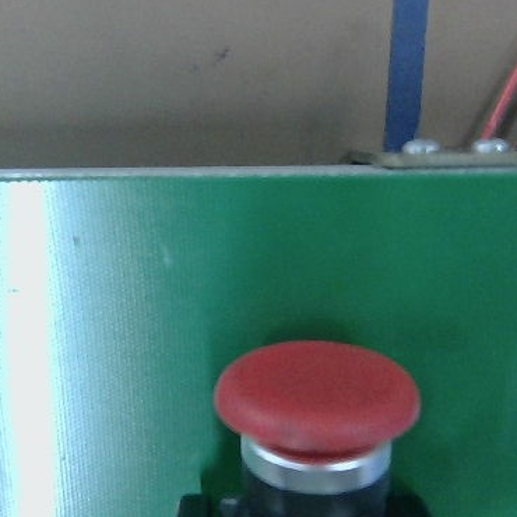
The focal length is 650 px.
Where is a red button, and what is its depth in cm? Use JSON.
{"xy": [313, 400], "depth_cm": 12.2}
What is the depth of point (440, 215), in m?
0.137
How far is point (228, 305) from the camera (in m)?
0.147
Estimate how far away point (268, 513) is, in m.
0.126
